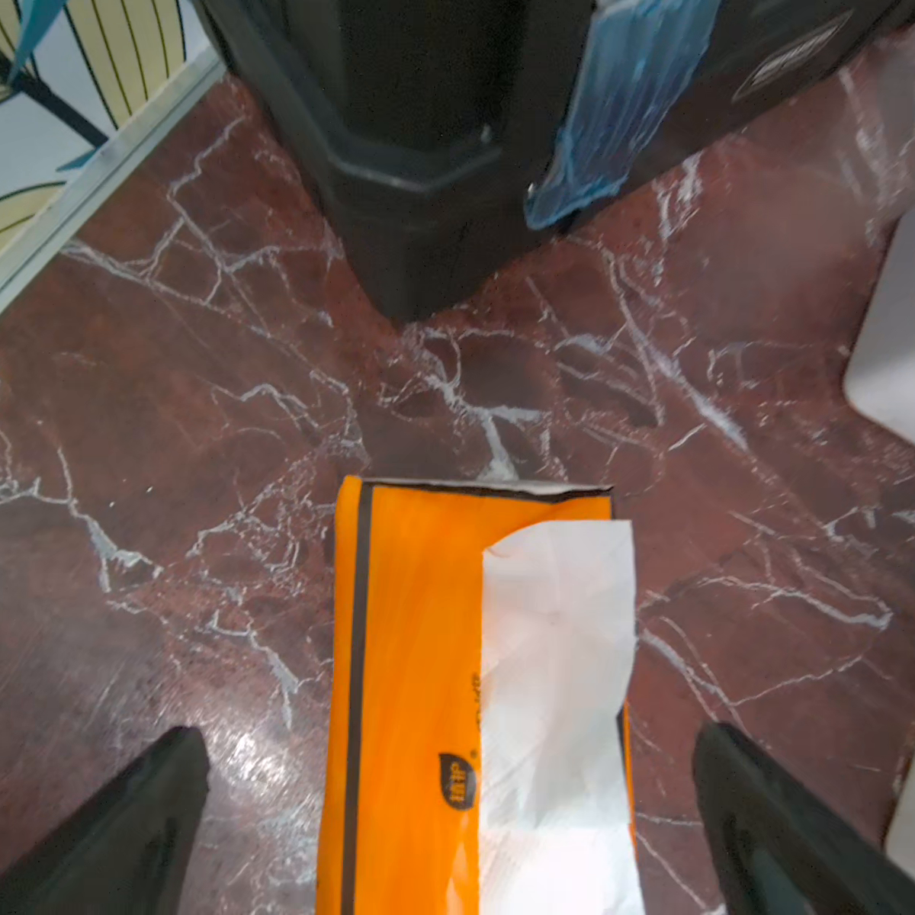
(1) How big is the sideways gap from the hand to the orange pack at (416, 531), and which way (m)?
Solution: Left: 0.009 meters.
